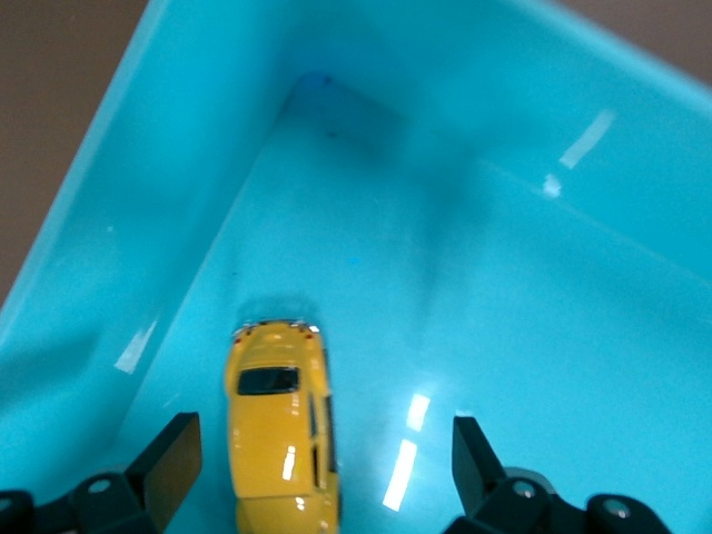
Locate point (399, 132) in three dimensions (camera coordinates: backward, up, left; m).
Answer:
(-0.210, 0.066, -0.020)

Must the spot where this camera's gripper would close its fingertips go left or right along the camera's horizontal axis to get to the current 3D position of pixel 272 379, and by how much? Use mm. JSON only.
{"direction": "left", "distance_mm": 26}

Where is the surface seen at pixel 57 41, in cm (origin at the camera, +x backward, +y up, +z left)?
(-21.1, 11.2, 14.9)

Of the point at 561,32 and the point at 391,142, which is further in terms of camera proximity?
the point at 391,142

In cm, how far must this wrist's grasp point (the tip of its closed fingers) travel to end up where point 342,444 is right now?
6.3

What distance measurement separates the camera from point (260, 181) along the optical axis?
21.2 cm

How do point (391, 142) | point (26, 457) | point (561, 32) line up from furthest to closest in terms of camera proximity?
point (391, 142) > point (26, 457) > point (561, 32)

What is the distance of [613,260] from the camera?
21.1cm

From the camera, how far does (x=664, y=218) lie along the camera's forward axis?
0.18m

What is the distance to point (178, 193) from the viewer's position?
0.555 ft

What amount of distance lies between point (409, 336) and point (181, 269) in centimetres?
11.4

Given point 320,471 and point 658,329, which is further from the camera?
point 658,329

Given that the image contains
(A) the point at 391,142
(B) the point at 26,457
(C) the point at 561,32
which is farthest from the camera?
(A) the point at 391,142

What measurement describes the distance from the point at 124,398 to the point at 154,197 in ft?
0.37

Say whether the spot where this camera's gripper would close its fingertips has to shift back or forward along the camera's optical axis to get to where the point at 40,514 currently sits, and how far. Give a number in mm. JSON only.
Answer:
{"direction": "back", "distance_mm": 61}

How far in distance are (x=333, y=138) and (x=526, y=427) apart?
17.5 cm

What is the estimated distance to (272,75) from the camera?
7.40 inches

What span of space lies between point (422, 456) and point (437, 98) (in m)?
0.17

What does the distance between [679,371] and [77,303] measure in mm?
269

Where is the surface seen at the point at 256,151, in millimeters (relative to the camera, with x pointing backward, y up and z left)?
(-209, 57, 50)

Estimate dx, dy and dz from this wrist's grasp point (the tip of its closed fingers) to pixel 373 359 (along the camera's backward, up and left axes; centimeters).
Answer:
(-5.3, 1.4, -1.8)

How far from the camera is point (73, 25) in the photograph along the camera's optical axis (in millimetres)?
211

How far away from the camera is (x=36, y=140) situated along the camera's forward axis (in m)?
0.21

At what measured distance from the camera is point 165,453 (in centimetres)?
12.2

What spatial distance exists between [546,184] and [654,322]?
0.09m

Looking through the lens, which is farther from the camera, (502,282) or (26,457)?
(502,282)

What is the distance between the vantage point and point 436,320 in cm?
21.5
